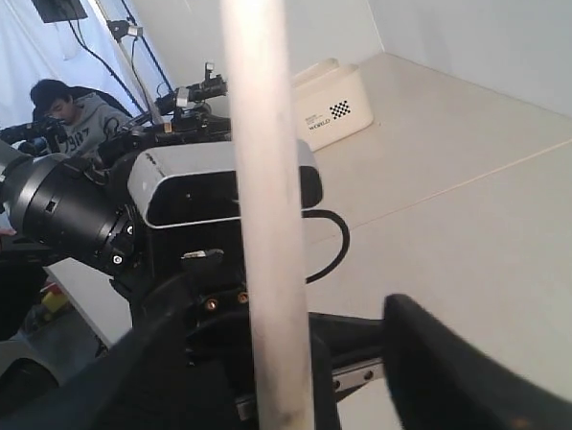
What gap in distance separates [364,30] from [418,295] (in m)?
1.436

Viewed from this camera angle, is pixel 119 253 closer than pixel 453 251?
Yes

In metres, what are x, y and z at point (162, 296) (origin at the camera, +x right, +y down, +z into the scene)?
(-0.054, 0.035, 0.205)

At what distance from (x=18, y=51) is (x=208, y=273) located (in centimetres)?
254.0

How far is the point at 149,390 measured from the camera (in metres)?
0.098

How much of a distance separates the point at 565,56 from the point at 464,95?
0.341 meters

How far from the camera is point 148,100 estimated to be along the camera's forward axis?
4.645ft

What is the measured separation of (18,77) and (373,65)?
174.4cm

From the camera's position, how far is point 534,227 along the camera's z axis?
58.3 cm

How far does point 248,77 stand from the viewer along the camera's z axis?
0.098 m

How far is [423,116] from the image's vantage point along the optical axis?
1063mm

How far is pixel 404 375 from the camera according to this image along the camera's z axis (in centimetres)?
11.1

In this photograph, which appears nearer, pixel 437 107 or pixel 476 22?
pixel 476 22

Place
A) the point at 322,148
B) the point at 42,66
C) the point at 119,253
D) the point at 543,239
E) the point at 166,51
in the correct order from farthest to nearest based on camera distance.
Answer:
the point at 42,66 > the point at 166,51 > the point at 322,148 > the point at 543,239 > the point at 119,253

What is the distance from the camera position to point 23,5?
2.158 meters

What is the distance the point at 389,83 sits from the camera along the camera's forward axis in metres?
1.423

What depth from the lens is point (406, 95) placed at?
1256mm

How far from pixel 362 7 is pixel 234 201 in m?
1.720

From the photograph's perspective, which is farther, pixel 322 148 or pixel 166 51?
pixel 166 51

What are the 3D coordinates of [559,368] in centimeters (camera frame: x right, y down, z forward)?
(23.2, 12.9, 41.3)

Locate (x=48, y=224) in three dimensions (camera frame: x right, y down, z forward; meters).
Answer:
(-0.138, 0.005, 0.274)

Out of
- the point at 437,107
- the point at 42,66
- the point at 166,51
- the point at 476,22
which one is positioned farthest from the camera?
the point at 42,66

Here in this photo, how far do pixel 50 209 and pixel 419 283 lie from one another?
17.26 inches
